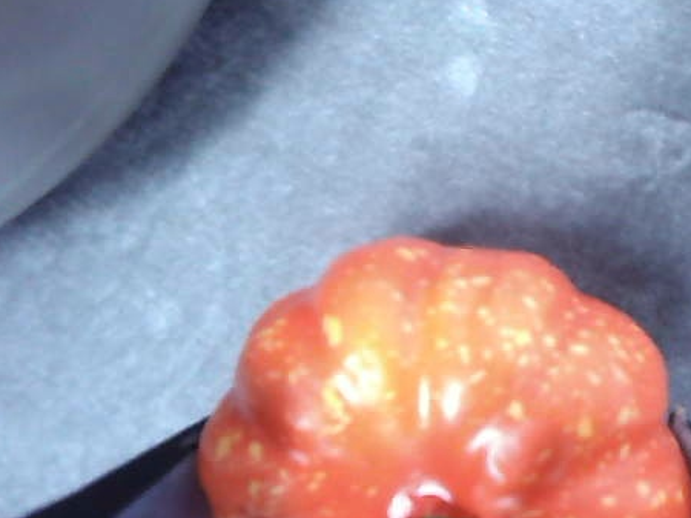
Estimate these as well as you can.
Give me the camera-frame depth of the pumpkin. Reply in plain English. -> Approximately 99 millimetres.
